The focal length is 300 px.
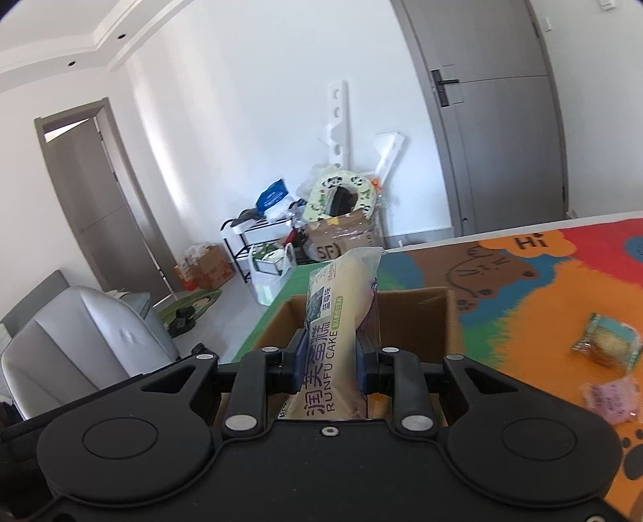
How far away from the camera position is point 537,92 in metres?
1.248

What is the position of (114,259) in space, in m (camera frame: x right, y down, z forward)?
(-1.871, -0.046, 2.107)

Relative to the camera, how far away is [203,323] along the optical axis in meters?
2.035

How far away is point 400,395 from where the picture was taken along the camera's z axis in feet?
0.227

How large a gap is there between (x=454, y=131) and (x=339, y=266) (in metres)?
1.778

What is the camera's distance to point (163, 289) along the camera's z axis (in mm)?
2565

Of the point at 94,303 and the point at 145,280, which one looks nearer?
the point at 94,303

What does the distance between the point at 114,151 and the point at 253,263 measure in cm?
171.3

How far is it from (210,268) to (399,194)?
5.326 feet

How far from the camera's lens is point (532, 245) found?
1.297 ft

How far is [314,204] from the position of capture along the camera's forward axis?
1.669 meters

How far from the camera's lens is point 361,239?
5.760ft

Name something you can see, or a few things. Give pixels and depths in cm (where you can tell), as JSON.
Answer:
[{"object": "colourful play mat", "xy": [523, 301], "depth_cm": 31.1}, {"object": "grey chair", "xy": [88, 341], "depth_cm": 58.3}, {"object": "open cardboard box", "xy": [414, 317], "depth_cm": 24.6}, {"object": "pink packet", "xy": [611, 402]}, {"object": "green-wrapped snack", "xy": [607, 345]}]

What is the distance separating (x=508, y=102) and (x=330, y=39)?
113.9cm

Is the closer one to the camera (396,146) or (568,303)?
(568,303)

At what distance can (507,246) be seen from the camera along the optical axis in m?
0.420

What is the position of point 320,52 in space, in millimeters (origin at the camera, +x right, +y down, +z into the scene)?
(-61, -1306, 1505)

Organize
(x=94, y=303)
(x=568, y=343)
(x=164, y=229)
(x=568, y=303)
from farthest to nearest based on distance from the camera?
1. (x=164, y=229)
2. (x=94, y=303)
3. (x=568, y=303)
4. (x=568, y=343)
